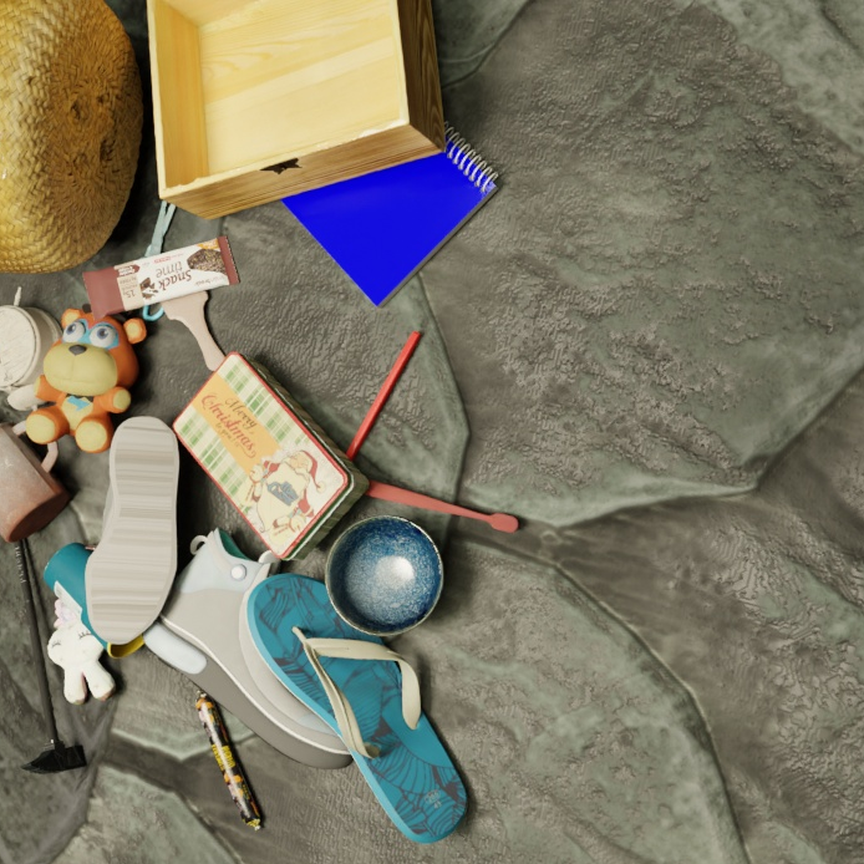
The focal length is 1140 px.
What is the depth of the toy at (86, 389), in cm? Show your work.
Edge pixels: (114, 317), (82, 451)
Actual size parallel to the image plane ~ 14.8 cm
Size in pixels = sqrt((114 - 82)**2 + (451 - 317)**2) = 138 px
Distance = focal length * actual size / size in pixels = 1140 * 14.8 / 138 = 122.3 cm
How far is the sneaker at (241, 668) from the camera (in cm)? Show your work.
Edge pixels: (163, 610), (351, 761)
Actual size parallel to the image plane ~ 24.1 cm
Size in pixels = sqrt((351 - 163)**2 + (761 - 610)**2) = 241 px
Distance = focal length * actual size / size in pixels = 1140 * 24.1 / 241 = 114.0 cm
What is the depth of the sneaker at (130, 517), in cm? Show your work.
Edge pixels: (160, 419), (116, 644)
Actual size parallel to the image plane ~ 24.0 cm
Size in pixels = sqrt((160 - 116)**2 + (644 - 419)**2) = 229 px
Distance = focal length * actual size / size in pixels = 1140 * 24.0 / 229 = 119.5 cm
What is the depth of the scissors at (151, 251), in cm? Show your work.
Edge pixels: (164, 201), (149, 322)
Actual size parallel to the image plane ~ 13.3 cm
Size in pixels = sqrt((164 - 149)**2 + (322 - 201)**2) = 122 px
Distance = focal length * actual size / size in pixels = 1140 * 13.3 / 122 = 124.3 cm
